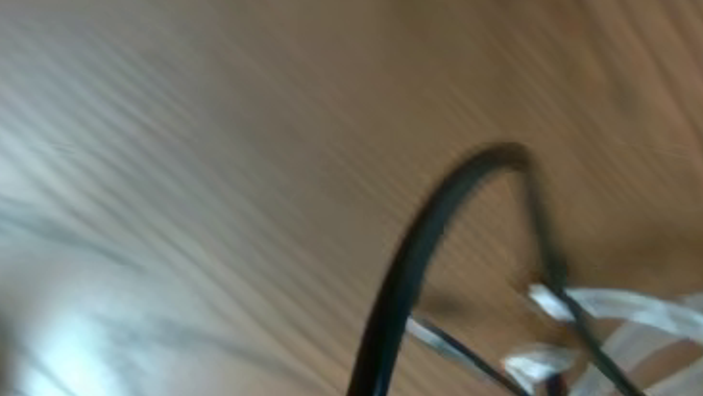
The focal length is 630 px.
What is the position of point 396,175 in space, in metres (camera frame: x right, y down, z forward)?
(0.019, -0.009, 0.265)

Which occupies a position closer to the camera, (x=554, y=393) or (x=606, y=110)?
(x=606, y=110)

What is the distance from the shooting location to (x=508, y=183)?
27.5 centimetres

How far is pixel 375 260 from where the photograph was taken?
27.5 centimetres

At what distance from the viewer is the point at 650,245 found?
0.973 feet

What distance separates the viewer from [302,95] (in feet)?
0.814

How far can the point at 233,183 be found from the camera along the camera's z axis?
0.254 m

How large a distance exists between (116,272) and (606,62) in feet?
0.726

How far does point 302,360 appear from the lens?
284mm

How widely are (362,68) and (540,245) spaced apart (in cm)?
11.5

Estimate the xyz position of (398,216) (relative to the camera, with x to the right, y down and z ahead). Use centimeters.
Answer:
(2.0, 0.8, 27.0)

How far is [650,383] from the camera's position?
1.058 ft

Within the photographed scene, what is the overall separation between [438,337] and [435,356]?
0.010 meters

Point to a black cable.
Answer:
(394, 310)

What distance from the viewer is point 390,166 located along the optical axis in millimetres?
263

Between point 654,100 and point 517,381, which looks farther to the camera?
point 517,381

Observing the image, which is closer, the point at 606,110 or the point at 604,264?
the point at 606,110

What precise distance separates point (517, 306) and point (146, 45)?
0.649 feet
